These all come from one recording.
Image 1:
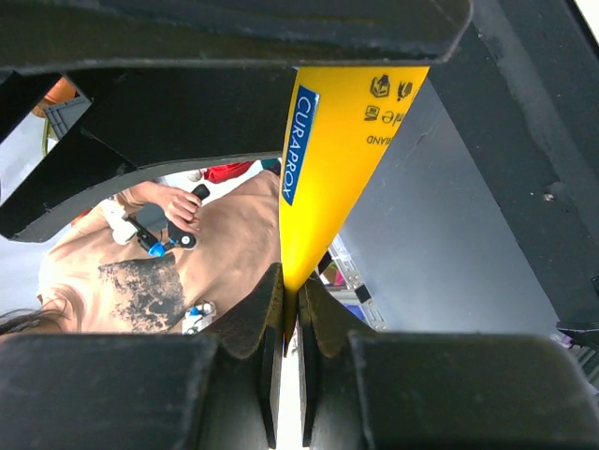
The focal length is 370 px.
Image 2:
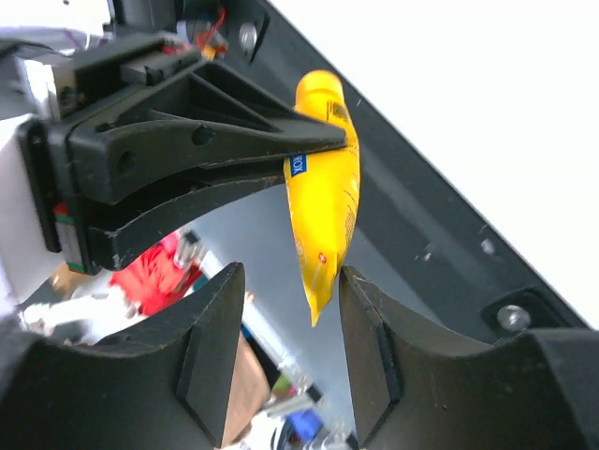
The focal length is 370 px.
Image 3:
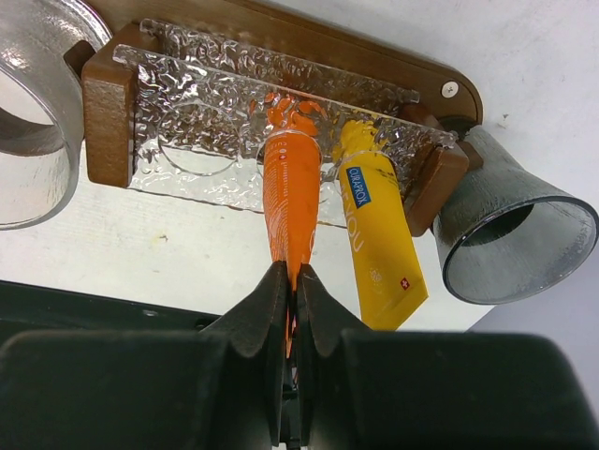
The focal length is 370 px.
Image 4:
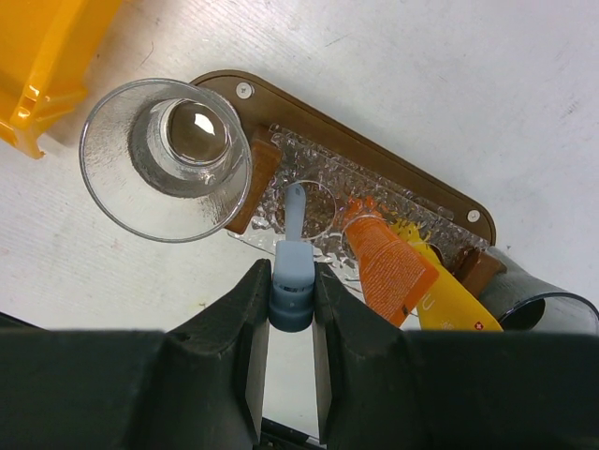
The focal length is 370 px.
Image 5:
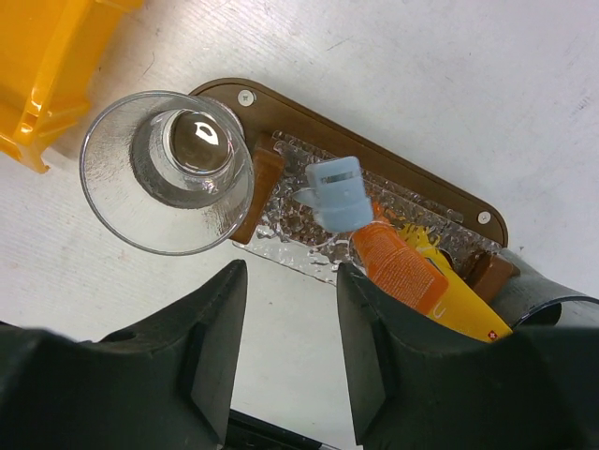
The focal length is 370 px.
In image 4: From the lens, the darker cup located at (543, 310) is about 28.2 centimeters away.
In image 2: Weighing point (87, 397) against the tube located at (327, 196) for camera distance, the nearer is point (87, 397).
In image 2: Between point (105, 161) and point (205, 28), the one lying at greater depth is point (205, 28).
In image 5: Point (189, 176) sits 27.2 centimeters from the camera.
